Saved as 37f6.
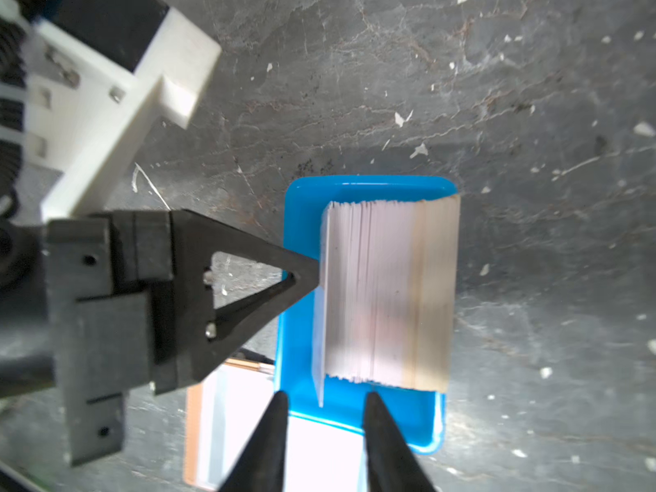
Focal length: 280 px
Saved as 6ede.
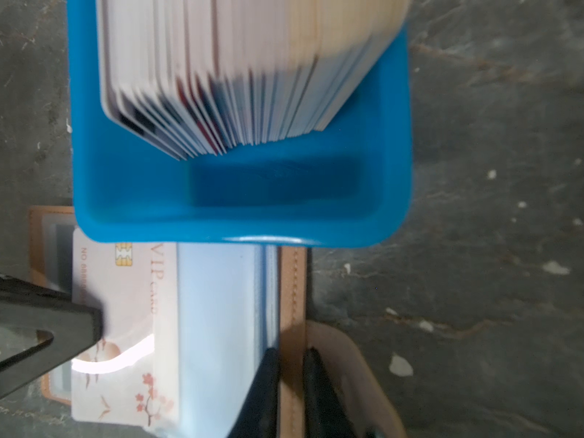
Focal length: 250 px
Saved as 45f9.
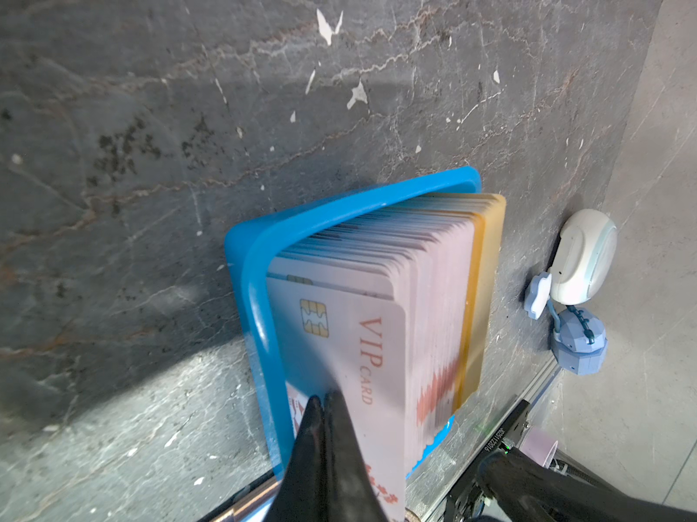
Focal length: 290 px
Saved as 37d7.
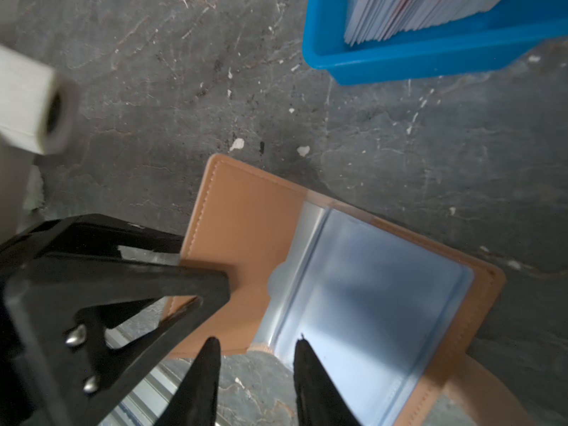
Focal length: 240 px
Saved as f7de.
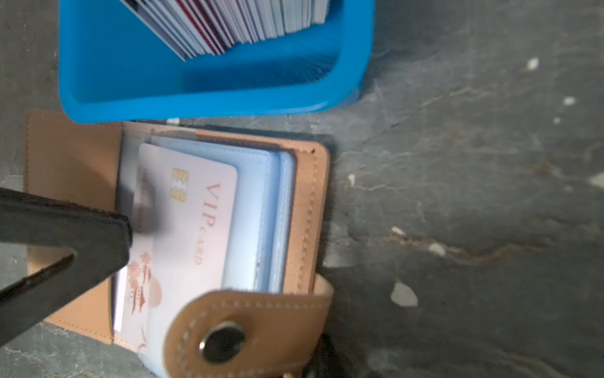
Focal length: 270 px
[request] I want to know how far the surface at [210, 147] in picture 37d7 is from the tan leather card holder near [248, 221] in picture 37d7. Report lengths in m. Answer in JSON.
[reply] {"value_m": 0.092}
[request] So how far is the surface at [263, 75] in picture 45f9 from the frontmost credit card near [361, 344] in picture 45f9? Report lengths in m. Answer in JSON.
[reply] {"value_m": 0.080}
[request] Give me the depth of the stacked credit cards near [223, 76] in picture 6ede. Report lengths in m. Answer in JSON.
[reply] {"value_m": 0.051}
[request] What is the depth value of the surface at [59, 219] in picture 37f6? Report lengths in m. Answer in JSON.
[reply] {"value_m": 0.078}
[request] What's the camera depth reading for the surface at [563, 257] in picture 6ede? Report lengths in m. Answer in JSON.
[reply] {"value_m": 0.073}
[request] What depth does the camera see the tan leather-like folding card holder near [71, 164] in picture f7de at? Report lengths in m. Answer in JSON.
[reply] {"value_m": 0.133}
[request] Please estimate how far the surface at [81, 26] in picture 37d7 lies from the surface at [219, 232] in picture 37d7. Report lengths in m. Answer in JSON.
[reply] {"value_m": 0.343}
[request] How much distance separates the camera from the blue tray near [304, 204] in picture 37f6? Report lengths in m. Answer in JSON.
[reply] {"value_m": 0.163}
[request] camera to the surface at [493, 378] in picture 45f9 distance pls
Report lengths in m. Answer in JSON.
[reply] {"value_m": 0.333}
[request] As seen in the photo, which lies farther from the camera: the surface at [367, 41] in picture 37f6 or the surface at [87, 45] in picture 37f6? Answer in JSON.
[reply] {"value": "surface at [367, 41] in picture 37f6"}
